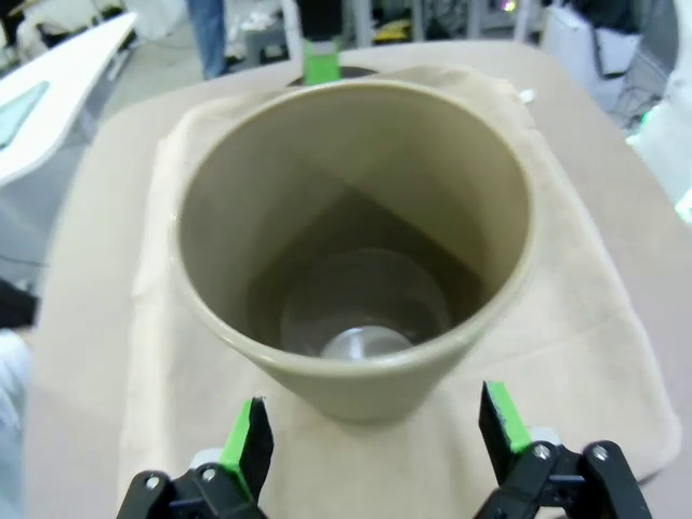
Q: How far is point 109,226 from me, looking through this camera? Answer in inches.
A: approximately 12.2 in
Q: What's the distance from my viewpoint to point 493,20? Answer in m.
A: approximately 2.315 m
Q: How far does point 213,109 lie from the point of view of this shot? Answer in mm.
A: approximately 342 mm
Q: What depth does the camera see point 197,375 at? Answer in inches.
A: approximately 8.5 in
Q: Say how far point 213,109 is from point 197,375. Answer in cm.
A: approximately 25.2 cm
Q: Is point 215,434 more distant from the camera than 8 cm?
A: yes
